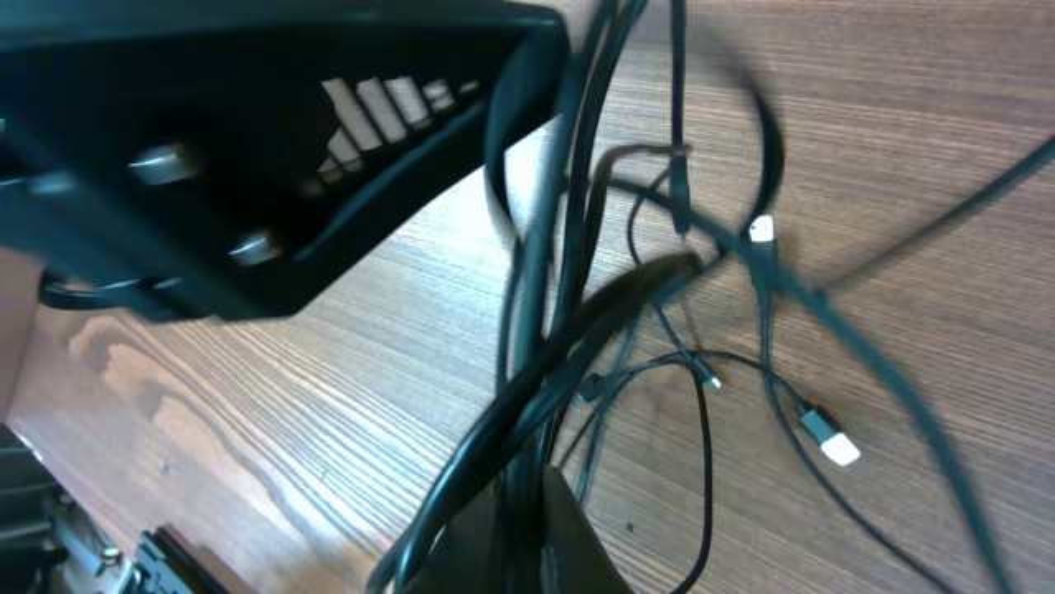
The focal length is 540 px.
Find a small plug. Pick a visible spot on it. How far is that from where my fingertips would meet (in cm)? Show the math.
Where the fingertips would meet: pixel (521, 492), depth: about 9.5 cm
Small plug: pixel (829, 438), depth: about 27.2 cm
Forward = object depth - fingertip depth = 27.2 - 9.5 = 17.7 cm
Right of the fingertips: about 15.8 cm
Down from the fingertips: about 3.8 cm
Distance = sqrt(forward^2 + right^2 + down^2) = sqrt(17.7^2 + 15.8^2 + 3.8^2) = 24.0 cm
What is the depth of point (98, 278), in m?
0.095
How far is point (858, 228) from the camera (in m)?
0.282
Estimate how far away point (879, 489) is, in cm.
26.5
